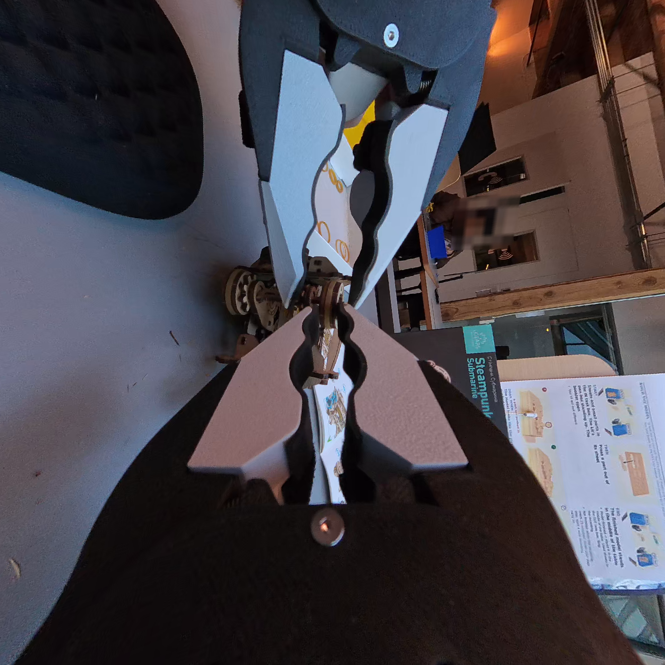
- How much distance lies between the surface at <658, 523> and the surface at <624, 540>, point to point in millimeters? Reply in plain English.
- The distance from the surface at <658, 523> to the surface at <624, 540> is 52mm.
- distance from camera to the surface at <222, 107> in millimeters? Reply in plain English.
- The surface at <222, 107> appears at a camera distance of 209mm.
- Which has more distance from the camera: the surface at <533, 369> or the surface at <5, 354>? Reply in plain English.
- Seen from the camera, of the surface at <5, 354> and the surface at <533, 369> the further one is the surface at <533, 369>.
- How much more distant than the surface at <163, 320> is the surface at <658, 523> in millimeters? Reply in plain English.
- The surface at <658, 523> is more remote from the camera than the surface at <163, 320> by 252mm.
- What's the as-the-crow-flies distance from the surface at <222, 107> to the surface at <5, 354> in millimeters? Reply in plain English.
- A string stretched from the surface at <222, 107> to the surface at <5, 354> would measure 211mm.
- Is the separation between the surface at <39, 438> and the camera under 78mm?
- No.
